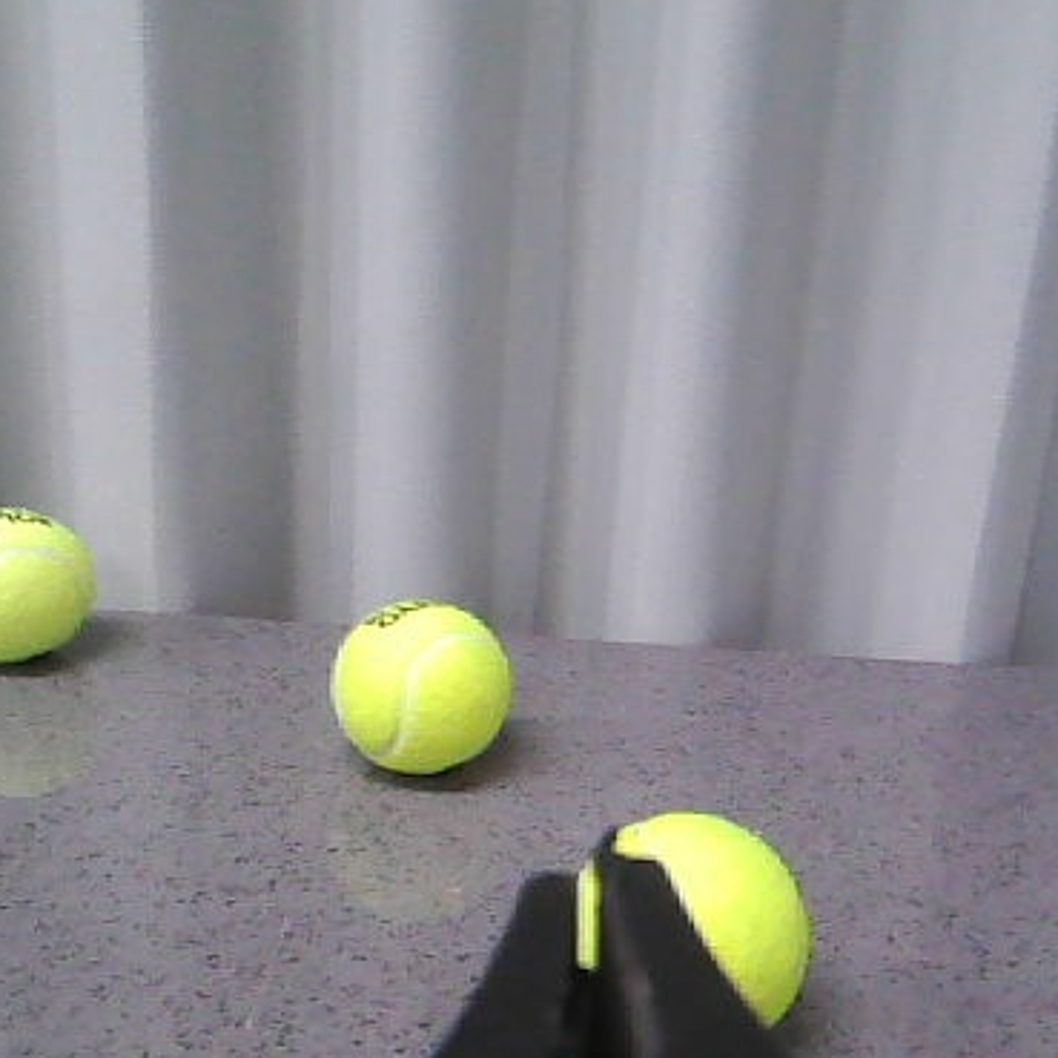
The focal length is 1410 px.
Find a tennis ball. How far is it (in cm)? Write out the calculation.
Position in the image: (422, 686)
Endpoints: (334, 686), (511, 686)
Apparent span = 511 - 334 = 177 px
Physical span ≈ 6.7 cm
Distance from the camera = focal length * physical span / apparent span = 1410 * 6.7 / 177 = 53.4 cm
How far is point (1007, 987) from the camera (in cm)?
44.2
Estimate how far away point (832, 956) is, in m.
0.451
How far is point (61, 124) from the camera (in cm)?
62.3
